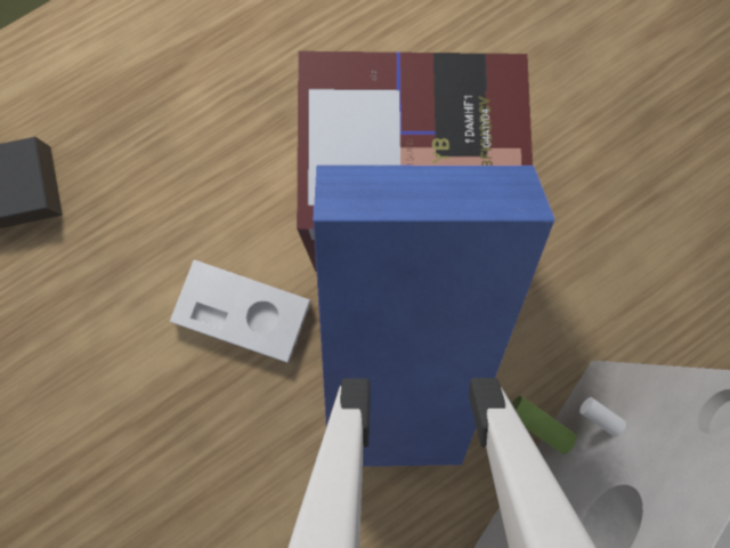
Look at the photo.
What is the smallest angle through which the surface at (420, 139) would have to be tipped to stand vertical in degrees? 90 degrees
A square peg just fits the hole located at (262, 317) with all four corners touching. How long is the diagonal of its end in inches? 1 inch
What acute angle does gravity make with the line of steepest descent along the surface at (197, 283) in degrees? 90 degrees
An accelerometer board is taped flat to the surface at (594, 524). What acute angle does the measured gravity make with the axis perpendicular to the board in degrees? 8 degrees
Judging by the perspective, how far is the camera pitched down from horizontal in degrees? 82 degrees
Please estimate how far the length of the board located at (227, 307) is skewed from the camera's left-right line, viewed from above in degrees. 19 degrees
